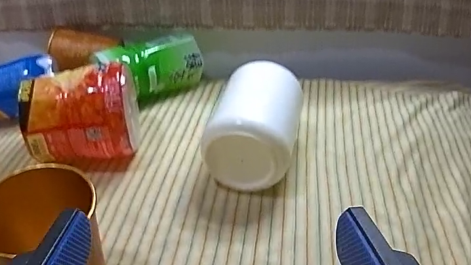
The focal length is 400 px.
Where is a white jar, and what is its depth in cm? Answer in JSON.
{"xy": [252, 127], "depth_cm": 28.4}
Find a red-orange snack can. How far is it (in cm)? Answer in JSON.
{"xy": [81, 112], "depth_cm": 30.9}
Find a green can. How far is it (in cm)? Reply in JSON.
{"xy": [164, 65], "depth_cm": 42.3}
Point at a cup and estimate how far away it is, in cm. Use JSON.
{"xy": [16, 213], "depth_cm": 21.5}
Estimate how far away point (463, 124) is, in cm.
36.4
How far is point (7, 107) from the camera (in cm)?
38.8
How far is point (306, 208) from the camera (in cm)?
29.7
